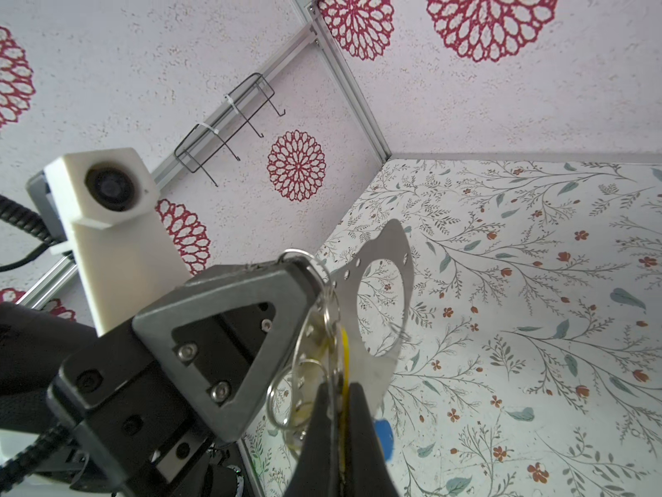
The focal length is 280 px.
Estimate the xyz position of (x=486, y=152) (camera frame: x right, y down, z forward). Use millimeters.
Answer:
(356, -206, 614)

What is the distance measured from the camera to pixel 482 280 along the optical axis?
16.97 inches

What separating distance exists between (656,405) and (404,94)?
2.109 feet

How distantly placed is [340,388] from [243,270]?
0.053m

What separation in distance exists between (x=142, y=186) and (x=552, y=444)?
42.0cm

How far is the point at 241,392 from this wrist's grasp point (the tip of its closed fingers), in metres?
0.044

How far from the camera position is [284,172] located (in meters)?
0.714

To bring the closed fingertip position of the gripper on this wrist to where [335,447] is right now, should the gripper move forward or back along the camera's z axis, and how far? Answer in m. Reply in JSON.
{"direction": "back", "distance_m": 0.024}

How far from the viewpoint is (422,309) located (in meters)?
0.465

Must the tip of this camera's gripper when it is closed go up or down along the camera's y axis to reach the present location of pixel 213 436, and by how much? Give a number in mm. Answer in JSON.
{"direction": "down", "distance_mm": 32}

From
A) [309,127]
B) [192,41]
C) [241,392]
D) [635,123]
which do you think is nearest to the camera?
[241,392]

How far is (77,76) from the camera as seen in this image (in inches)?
18.86

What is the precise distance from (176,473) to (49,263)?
59.7cm

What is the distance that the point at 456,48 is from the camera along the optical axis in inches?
19.45

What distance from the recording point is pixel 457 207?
0.548 metres

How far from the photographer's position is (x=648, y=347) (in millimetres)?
281

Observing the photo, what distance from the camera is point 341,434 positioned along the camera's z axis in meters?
0.076

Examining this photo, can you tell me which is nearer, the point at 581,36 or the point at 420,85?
the point at 581,36

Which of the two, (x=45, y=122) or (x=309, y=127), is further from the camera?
(x=309, y=127)

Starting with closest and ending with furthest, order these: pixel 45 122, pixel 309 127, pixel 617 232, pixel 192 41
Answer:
1. pixel 617 232
2. pixel 45 122
3. pixel 192 41
4. pixel 309 127

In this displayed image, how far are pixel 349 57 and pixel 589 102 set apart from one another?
50.4cm

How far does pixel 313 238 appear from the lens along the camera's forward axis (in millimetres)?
810

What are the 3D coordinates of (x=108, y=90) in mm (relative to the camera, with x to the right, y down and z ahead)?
(-394, -263, 503)

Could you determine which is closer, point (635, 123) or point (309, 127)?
point (635, 123)

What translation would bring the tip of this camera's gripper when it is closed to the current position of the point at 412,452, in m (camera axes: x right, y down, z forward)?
(0.102, 0.195, 0.261)

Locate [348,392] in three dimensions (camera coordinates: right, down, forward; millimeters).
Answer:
(6, 42, 86)

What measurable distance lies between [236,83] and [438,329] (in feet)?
2.016
